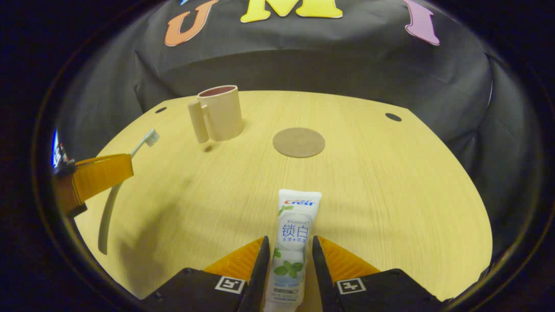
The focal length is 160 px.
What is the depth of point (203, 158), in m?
0.241
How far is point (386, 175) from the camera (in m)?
0.227
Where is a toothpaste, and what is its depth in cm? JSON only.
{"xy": [294, 240], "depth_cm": 13.4}
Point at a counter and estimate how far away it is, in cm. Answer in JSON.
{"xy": [401, 194], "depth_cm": 19.9}
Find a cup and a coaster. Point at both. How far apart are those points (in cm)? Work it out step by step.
Cup: pixel (220, 113), depth ≈ 23.2 cm
Coaster: pixel (298, 142), depth ≈ 27.7 cm
Gap in the image plane ≈ 13.8 cm
Depth gap = 27.7 - 23.2 = 4.5 cm
Distance = √(gap in the image plane² + depth gap²) = √(13.8² + 4.5²) = 14.5 cm
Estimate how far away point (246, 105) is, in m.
0.402
